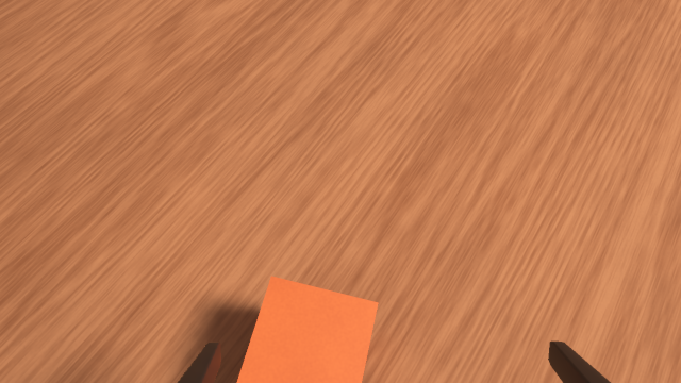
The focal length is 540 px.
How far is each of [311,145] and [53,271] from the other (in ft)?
0.29

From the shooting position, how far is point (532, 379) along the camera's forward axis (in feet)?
0.50

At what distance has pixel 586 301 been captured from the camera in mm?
166

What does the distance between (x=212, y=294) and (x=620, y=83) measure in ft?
0.57

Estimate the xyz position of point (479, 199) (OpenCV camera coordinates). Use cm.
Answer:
(4.7, 0.3, 18.3)

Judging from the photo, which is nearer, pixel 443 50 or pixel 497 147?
pixel 497 147

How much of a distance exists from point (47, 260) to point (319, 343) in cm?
9.1

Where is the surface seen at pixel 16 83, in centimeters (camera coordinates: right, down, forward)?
(-11.7, -3.9, 19.4)

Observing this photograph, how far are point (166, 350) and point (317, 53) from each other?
4.81 inches

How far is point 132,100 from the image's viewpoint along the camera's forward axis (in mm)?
194

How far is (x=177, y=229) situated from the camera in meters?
0.17

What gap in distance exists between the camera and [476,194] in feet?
0.60

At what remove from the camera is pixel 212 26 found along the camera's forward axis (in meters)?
0.21

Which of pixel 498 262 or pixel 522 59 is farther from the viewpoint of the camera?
pixel 522 59

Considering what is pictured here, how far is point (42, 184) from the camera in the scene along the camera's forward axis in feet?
0.57

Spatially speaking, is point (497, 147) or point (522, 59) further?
point (522, 59)

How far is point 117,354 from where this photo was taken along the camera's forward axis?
0.490 ft

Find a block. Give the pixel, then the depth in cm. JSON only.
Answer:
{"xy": [309, 336], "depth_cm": 12.8}
